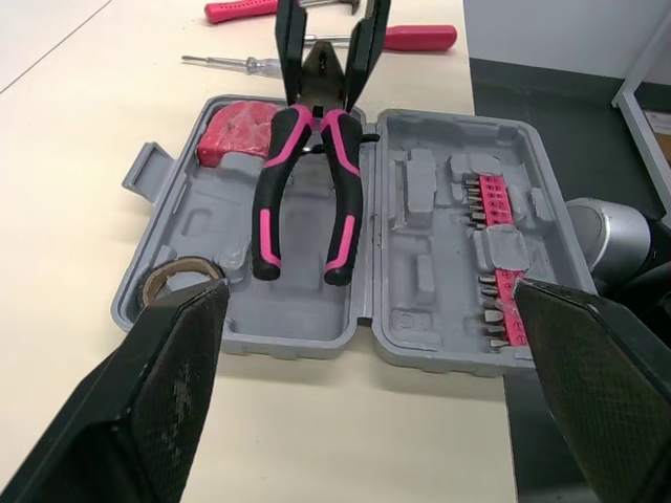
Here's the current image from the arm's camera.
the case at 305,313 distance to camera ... 215 mm
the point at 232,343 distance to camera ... 195 mm
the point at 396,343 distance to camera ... 192 mm
